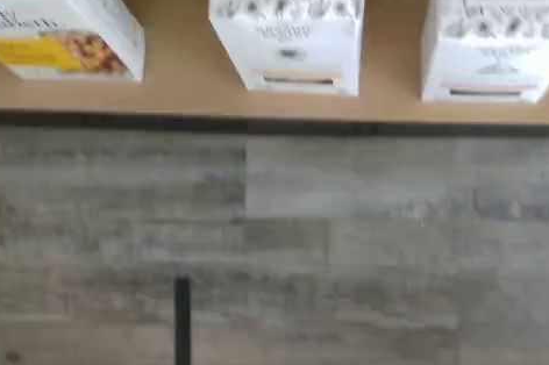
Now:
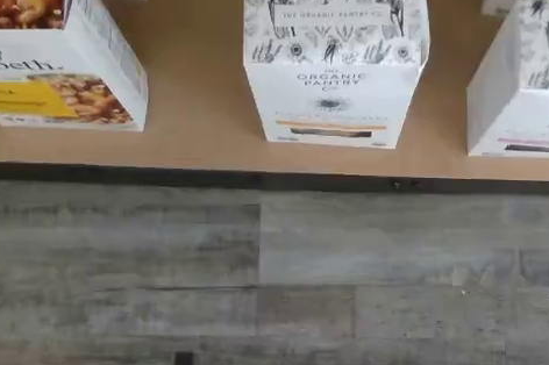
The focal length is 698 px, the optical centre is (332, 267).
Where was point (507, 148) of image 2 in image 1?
[451, 92]
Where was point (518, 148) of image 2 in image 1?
[459, 92]
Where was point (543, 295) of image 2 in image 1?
[494, 227]
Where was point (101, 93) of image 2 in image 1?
[100, 47]
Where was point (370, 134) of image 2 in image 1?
[332, 81]
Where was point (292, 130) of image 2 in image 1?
[265, 78]
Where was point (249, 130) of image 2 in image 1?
[232, 79]
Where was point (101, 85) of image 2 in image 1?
[99, 40]
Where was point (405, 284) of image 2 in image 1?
[372, 218]
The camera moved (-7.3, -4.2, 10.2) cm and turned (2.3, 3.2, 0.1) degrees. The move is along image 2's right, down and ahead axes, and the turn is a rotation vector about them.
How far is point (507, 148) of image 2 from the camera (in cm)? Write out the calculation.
Match in image 1: (451, 92)
Lens distortion: small
Without the rotation = (451, 92) rotated by (-2.3, -3.2, -0.1) degrees = (410, 123)
Parallax in x = 410 − 507 = -97 px
Pixels from centre = 410 − 332 = 78 px
Depth = (focal length × move right − pixels from centre × move ahead) ÷ parallax = (698 × (-7.3) − 78 × 10.2) ÷ (-97) = (-5095.4 − 795.6) ÷ (-97) = -5891 ÷ (-97) = 60.7 cm
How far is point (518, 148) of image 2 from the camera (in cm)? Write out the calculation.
Match in image 1: (459, 92)
Lens distortion: small
Without the rotation = (459, 92) rotated by (-2.3, -3.2, -0.1) degrees = (418, 123)
Parallax in x = 418 − 518 = -100 px
Pixels from centre = 418 − 332 = 86 px
Depth = (focal length × move right − pixels from centre × move ahead) ÷ parallax = (698 × (-7.3) − 86 × 10.2) ÷ (-100) = (-5095.4 − 877.2) ÷ (-100) = -5972.6 ÷ (-100) = 59.7 cm
